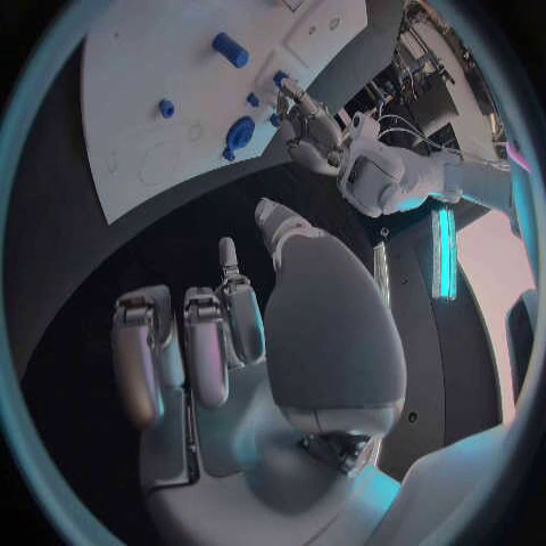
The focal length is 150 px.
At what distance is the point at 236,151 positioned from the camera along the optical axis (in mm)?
294

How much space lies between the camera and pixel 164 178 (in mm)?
191

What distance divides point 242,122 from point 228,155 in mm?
65

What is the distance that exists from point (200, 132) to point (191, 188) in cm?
15.1

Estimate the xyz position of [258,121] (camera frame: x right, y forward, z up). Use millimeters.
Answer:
(-19, 255, 248)

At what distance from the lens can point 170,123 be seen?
0.127 metres

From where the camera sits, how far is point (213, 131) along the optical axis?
197mm

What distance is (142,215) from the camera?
0.225 meters

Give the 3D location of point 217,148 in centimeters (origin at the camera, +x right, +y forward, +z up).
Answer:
(-9.3, 24.1, 18.5)

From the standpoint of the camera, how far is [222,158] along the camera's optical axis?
0.910 ft

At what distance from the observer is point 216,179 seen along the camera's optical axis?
360mm

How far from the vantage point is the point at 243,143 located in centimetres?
25.5

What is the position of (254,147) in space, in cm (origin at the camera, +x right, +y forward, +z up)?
(-3.5, 33.3, 25.0)

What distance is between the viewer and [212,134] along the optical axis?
0.201m
